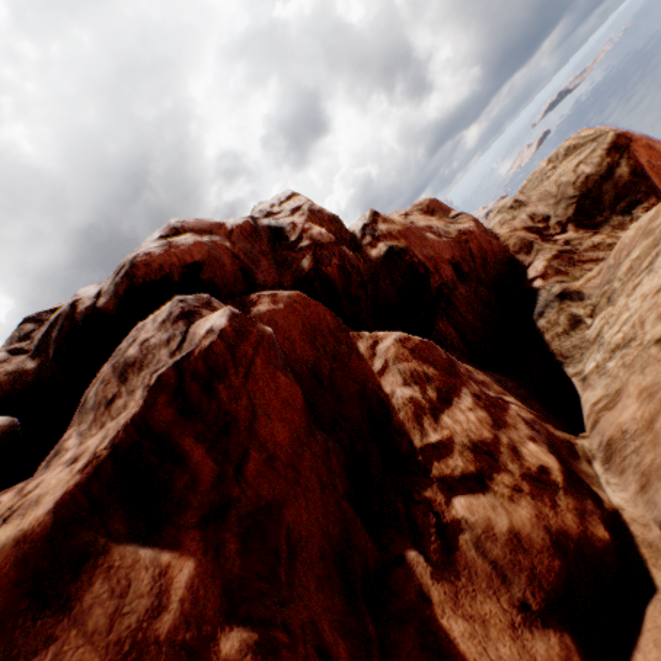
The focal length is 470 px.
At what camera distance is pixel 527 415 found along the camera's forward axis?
10.1 m

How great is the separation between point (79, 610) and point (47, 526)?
101 centimetres

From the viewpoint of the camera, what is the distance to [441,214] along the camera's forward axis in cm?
2256

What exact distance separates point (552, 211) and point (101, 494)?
2166 centimetres

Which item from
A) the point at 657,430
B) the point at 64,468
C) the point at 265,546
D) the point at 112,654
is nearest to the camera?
the point at 112,654

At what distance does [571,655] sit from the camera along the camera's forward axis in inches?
210

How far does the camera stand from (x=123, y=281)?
1075cm

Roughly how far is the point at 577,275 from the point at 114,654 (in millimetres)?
17222

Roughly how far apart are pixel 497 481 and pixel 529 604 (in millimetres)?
2108

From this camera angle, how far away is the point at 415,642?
5586mm

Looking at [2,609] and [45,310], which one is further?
[45,310]

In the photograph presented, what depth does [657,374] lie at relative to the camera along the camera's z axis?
8.54 metres

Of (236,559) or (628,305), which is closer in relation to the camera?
(236,559)

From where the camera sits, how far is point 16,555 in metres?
4.65

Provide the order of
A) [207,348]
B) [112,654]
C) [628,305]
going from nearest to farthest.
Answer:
[112,654] → [207,348] → [628,305]

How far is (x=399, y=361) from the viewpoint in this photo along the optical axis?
1062 cm

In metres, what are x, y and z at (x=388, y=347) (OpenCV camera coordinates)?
(1.41, 0.43, 11.07)

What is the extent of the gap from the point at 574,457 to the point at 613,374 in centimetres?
239

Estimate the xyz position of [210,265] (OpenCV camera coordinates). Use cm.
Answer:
(-285, -151, 1174)

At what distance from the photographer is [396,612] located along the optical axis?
5.98 m

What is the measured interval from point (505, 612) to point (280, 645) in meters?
3.27

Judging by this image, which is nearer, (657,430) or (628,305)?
(657,430)

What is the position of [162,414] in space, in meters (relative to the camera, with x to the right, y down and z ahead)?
(-2.33, 1.20, 6.67)
